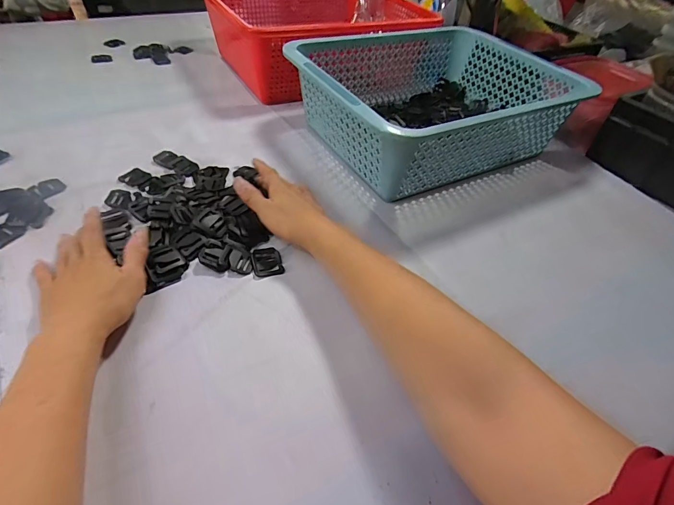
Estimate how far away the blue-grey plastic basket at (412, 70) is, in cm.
58.8
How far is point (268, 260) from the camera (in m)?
0.406
